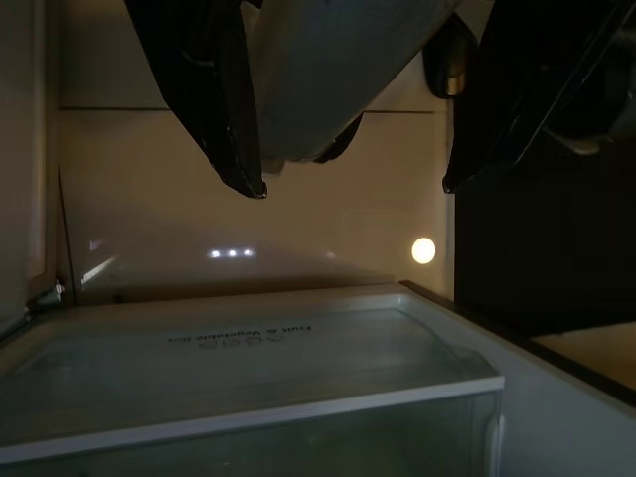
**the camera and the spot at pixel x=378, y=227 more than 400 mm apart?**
yes

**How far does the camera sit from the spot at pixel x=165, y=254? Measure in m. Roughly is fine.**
about 0.51 m

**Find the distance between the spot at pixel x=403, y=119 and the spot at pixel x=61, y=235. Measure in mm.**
about 485 mm

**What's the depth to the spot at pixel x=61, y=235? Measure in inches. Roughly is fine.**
about 19 in

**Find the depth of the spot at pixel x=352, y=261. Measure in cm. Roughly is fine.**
about 58 cm

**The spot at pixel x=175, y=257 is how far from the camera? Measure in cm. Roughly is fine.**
about 51 cm

